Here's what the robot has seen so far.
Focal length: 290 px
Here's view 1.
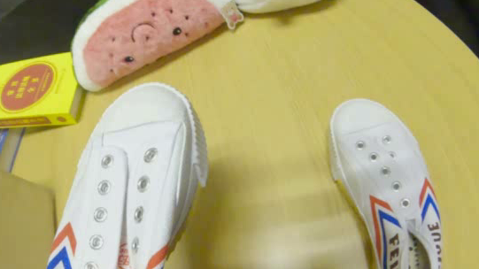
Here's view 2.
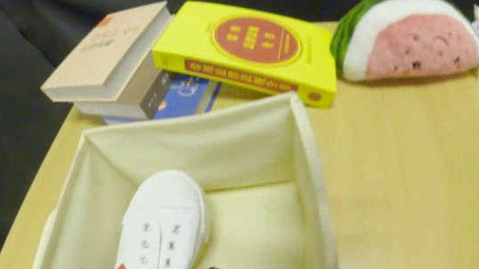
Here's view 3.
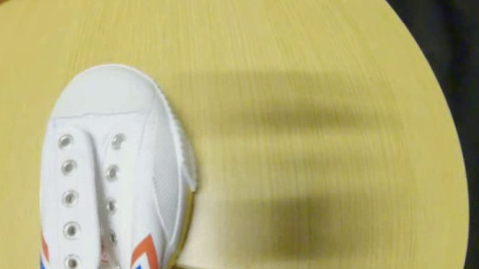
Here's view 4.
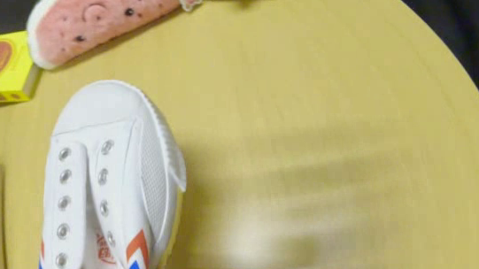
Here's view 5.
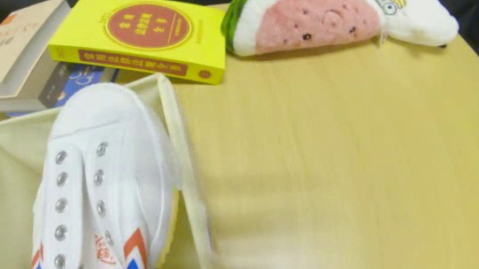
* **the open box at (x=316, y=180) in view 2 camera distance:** 0.171 m
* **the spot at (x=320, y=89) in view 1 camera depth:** 0.360 m
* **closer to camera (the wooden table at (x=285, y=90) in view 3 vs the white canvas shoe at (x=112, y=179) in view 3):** the white canvas shoe
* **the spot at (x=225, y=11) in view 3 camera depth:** 0.243 m
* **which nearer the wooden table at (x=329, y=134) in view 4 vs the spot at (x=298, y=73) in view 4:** the wooden table at (x=329, y=134) in view 4
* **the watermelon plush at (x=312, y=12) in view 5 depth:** 0.396 m
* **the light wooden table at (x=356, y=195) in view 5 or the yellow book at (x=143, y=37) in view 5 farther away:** the yellow book
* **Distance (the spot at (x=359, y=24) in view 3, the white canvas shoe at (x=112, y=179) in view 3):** 0.270 m
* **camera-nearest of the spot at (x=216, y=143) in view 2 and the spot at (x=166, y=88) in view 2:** the spot at (x=216, y=143) in view 2
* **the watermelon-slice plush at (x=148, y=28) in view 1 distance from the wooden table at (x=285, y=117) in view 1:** 0.249 m
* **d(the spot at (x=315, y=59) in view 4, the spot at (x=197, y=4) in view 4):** 0.238 m
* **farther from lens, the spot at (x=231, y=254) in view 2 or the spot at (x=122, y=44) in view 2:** the spot at (x=122, y=44) in view 2
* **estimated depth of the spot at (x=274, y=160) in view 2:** 0.268 m
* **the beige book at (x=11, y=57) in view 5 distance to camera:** 0.328 m
